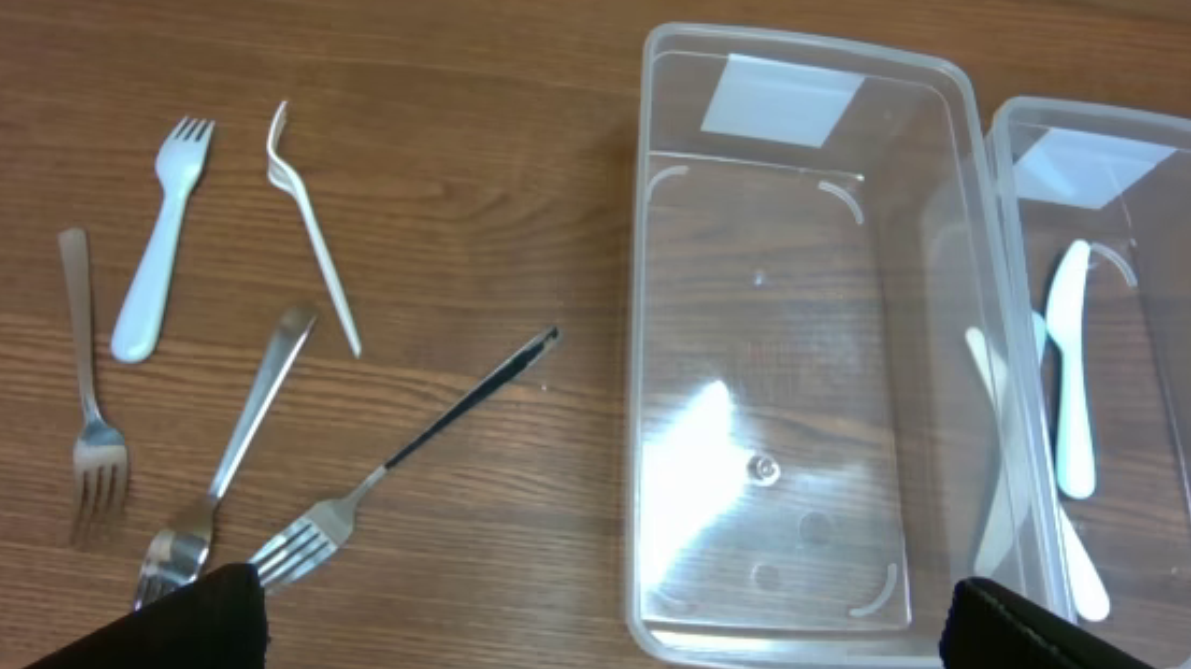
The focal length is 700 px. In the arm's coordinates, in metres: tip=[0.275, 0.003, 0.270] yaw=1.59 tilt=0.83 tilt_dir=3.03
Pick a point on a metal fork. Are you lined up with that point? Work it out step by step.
Metal fork: at (317, 534)
Spot straight below the gripper: (528, 612)
Error right in the picture ≈ -0.108 m
Error up in the picture ≈ 0.036 m
Picture right, in the arm's axes = (cos(yaw), sin(yaw)) = (cos(1.59), sin(1.59)) = (-0.019, 1.000)
Picture up, in the arm's axes = (-sin(yaw), cos(yaw)) = (-1.000, -0.019)
Move = error right × picture right + error up × picture up = -0.108 × (-0.019, 1.000) + 0.036 × (-1.000, -0.019) = (-0.034, -0.109) m
Target = tip + move = (0.275, 0.003) + (-0.034, -0.109) = (0.241, -0.106) m
Length of the move = √((-0.034)² + (-0.109)²) = 0.114 m
Lined up (within 0.02 m)? 0.114 ≥ 0.02, so no
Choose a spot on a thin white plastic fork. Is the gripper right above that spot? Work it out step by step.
Thin white plastic fork: at (284, 177)
Spot straight below the gripper: (528, 612)
Error right in the picture ≈ -0.156 m
Error up in the picture ≈ 0.243 m
Picture right, in the arm's axes = (cos(yaw), sin(yaw)) = (cos(1.59), sin(1.59)) = (-0.019, 1.000)
Picture up, in the arm's axes = (-sin(yaw), cos(yaw)) = (-1.000, -0.019)
Move = error right × picture right + error up × picture up = -0.156 × (-0.019, 1.000) + 0.243 × (-1.000, -0.019) = (-0.240, -0.161) m
Target = tip + move = (0.275, 0.003) + (-0.240, -0.161) = (0.035, -0.158) m
Length of the move = √((-0.240)² + (-0.161)²) = 0.289 m
Lined up (within 0.02 m)? 0.289 ≥ 0.02, so no
